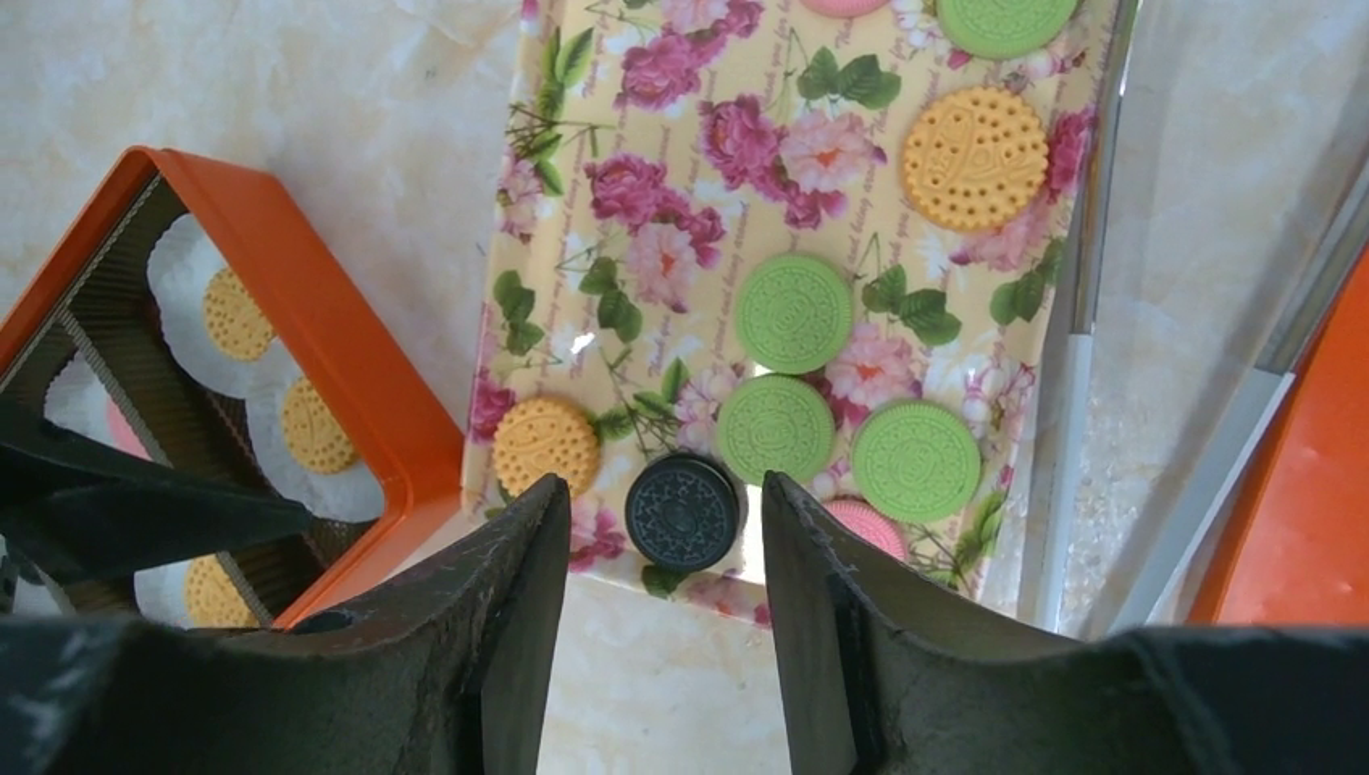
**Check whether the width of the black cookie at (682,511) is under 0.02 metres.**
no

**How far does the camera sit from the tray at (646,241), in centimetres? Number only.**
28.5

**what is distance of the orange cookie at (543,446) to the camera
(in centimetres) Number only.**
29.4

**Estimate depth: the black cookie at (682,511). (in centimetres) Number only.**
27.7

